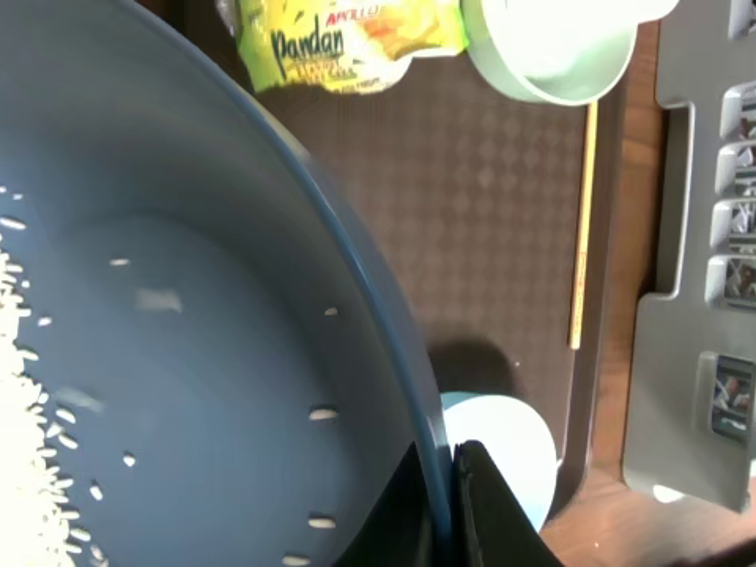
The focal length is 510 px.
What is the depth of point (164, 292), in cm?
13.0
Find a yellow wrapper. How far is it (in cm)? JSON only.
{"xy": [339, 46], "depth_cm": 27.1}
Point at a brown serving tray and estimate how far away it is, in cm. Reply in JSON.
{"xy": [452, 159], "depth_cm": 32.1}
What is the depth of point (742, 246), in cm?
36.0
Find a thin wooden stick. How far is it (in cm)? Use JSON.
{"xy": [588, 172], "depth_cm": 37.1}
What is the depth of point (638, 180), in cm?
40.6
